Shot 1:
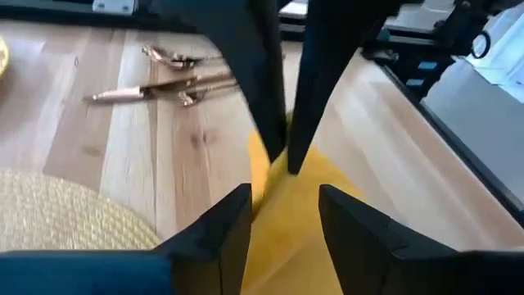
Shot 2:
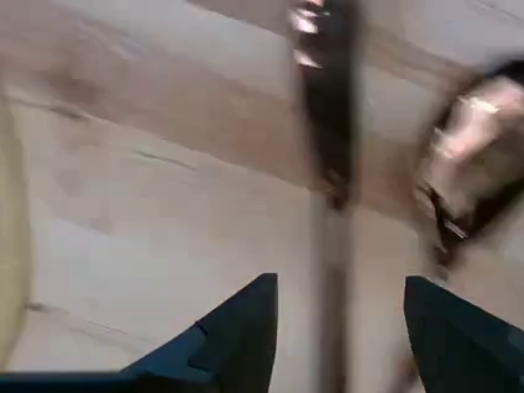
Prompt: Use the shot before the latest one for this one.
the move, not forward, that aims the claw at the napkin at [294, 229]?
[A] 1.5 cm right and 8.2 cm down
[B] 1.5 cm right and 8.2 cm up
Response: A

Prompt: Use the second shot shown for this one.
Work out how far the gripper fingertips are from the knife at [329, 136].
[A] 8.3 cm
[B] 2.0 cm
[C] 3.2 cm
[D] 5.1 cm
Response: D

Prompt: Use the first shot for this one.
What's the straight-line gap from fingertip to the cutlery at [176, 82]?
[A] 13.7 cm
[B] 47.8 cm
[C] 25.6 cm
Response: C

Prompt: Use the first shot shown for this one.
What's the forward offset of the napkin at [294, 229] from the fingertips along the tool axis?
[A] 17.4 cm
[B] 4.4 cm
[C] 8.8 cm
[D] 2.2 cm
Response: C

